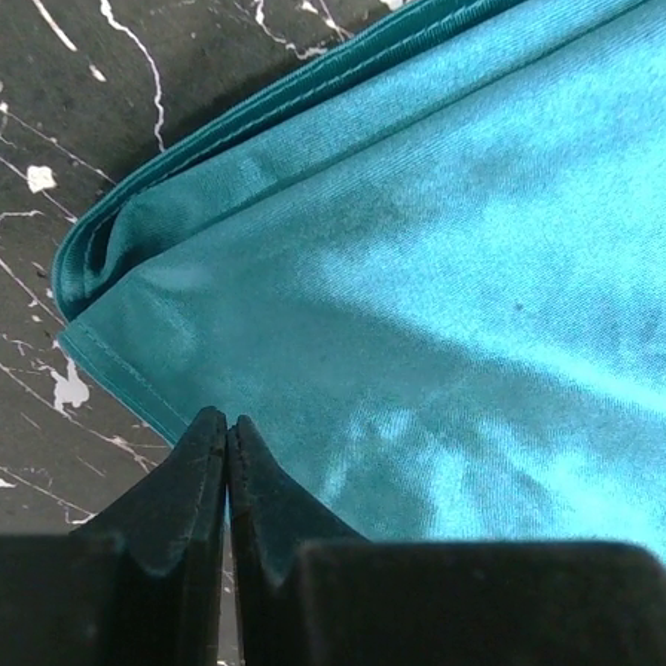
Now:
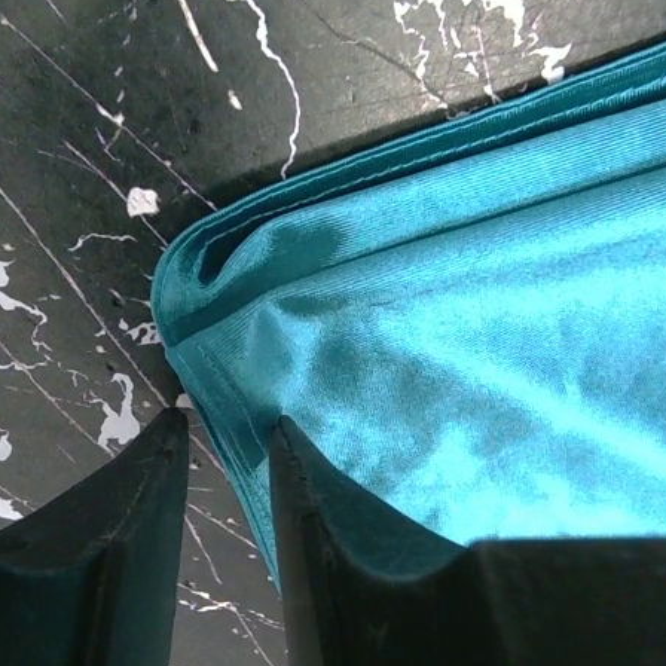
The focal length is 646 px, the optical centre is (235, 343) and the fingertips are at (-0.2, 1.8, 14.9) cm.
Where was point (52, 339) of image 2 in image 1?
out of view
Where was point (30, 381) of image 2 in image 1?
out of view
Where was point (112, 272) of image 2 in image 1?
[29, 246]
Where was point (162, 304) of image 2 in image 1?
[63, 295]
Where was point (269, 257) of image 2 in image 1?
[141, 236]
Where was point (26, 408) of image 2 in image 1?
out of view
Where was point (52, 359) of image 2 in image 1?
out of view
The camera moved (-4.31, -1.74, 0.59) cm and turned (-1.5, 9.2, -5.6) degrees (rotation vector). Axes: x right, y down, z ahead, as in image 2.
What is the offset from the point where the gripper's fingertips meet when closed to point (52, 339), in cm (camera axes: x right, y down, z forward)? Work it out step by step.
Same point in image 1: out of view, so can't triangulate
Depth by eye ≈ 14.1 cm
Right of the camera = (x − centre x) × depth ÷ focal length = (52 − 235) × 14.1 ÷ 646 = -4.0 cm
Down from the camera = (y − centre y) × depth ÷ focal length = (339 − 343) × 14.1 ÷ 646 = -0.1 cm
Offset = (right, down, depth) − fingertips = (-4.0, -0.1, 14.1) − (-0.2, 1.8, 14.9) = (-3.8, -1.9, -0.8) cm
Between the fingers? no
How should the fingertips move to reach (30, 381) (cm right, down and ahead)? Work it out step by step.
Same point in image 1: out of view, so can't triangulate
Depth by eye ≈ 14.6 cm
Right of the camera = (x − centre x) × depth ÷ focal length = (30 − 235) × 14.6 ÷ 646 = -4.6 cm
Down from the camera = (y − centre y) × depth ÷ focal length = (381 − 343) × 14.6 ÷ 646 = 0.9 cm
Offset = (right, down, depth) − fingertips = (-4.6, 0.9, 14.6) − (-0.2, 1.8, 14.9) = (-4.4, -0.9, -0.3) cm
Between the fingers? maybe
